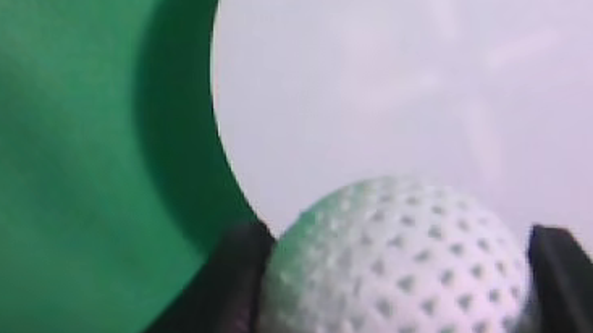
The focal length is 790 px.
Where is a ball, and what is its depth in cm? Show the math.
Position in the image: (398, 322)
Endpoints: (257, 328), (538, 328)
Apparent size = 538 - 257 = 281 px
Real size ≈ 3.5 cm
Depth = focal length × real size / apparent size = 790 × 3.5 / 281 = 9.8 cm
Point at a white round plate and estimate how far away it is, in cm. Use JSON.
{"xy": [448, 7], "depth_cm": 19.8}
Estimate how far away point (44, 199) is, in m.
0.20
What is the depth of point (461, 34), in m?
0.20
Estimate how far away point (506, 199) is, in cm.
20.0
